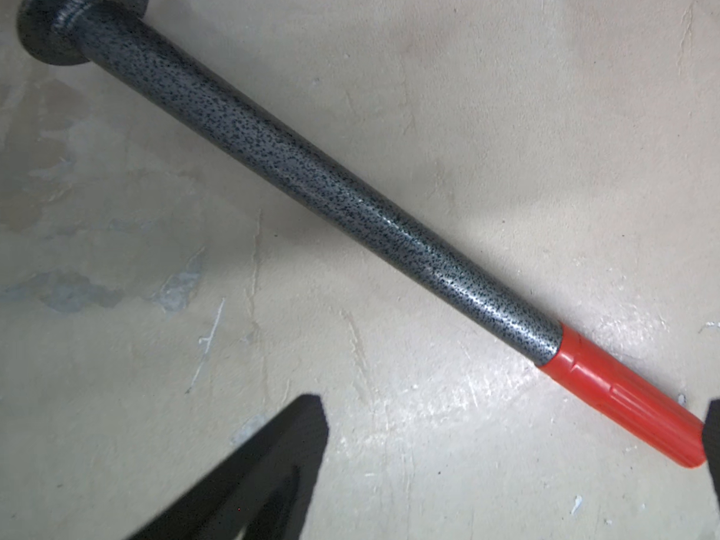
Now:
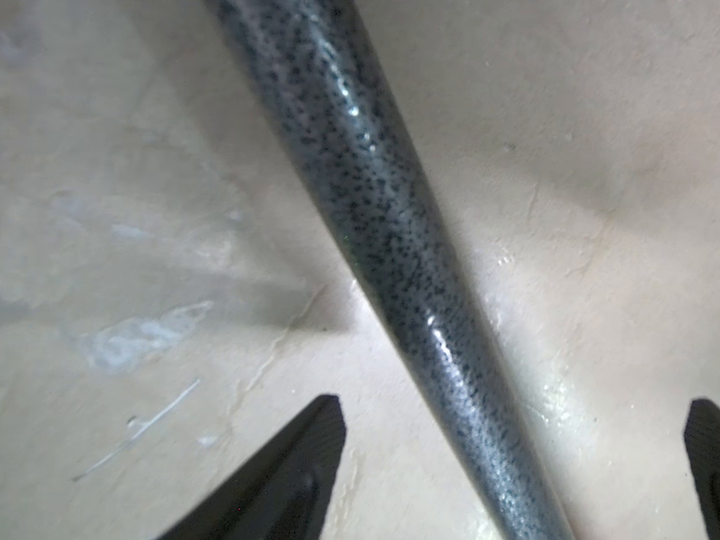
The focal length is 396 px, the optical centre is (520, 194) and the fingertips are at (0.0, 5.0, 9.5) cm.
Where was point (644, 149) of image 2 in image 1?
[398, 37]
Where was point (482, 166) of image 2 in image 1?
[307, 98]
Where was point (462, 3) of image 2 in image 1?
[245, 28]
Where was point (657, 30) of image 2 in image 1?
out of view
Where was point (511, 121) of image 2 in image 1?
[307, 67]
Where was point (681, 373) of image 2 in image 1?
[545, 159]
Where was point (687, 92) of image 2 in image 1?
out of view
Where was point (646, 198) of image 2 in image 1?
[422, 62]
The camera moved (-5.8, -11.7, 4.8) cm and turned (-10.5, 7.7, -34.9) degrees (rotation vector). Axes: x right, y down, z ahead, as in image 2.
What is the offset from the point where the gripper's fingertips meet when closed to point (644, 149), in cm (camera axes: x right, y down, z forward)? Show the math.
Same point in image 1: (398, 37)
Lens distortion: small
Corrected for the turn = (398, 37) rotated by (10.5, -7.7, 34.9) degrees = (478, -125)
Disparity in y = -125 - 149 = -274 px
Pixels from centre = -125 - 194 = -319 px
Depth = (focal length · move down - pixels from centre · move ahead) / disparity = (396 · (-11.7) - (-319) · 4.8) / (-274) = (-4633.2 - (-1531.2)) / (-274) = -3102 / (-274) = 11.3 cm
Right of the camera = (x - centre x) · depth / focal length = (644 - 520) · 11.3 / 396 = 3.5 cm
Down from the camera = (y - centre y) · depth / focal length = (149 - 194) · 11.3 / 396 = -1.3 cm
From the fingertips = (right, down, depth) - fingertips = (3.5, -1.3, 11.3) - (0.0, 5.0, 9.5) = (3.5, -6.3, 1.8) cm
Between the fingers? no
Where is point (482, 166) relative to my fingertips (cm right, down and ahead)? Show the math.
Same point in image 1: (307, 98)
Lens distortion: small
Corrected for the turn = (307, 98) rotated by (10.5, -7.7, 34.9) degrees = (348, -135)
Disparity in y = -135 - 166 = -301 px
Pixels from centre = -135 - 194 = -329 px
Depth = (focal length · move down - pixels from centre · move ahead) / disparity = (396 · (-11.7) - (-329) · 4.8) / (-301) = (-4633.2 - (-1579.2)) / (-301) = -3054 / (-301) = 10.1 cm
Right of the camera = (x - centre x) · depth / focal length = (482 - 520) · 10.1 / 396 = -1.0 cm
Down from the camera = (y - centre y) · depth / focal length = (166 - 194) · 10.1 / 396 = -0.7 cm
From the fingertips = (right, down, depth) - fingertips = (-1.0, -0.7, 10.1) - (0.0, 5.0, 9.5) = (-1.0, -5.7, 0.6) cm
Between the fingers? no
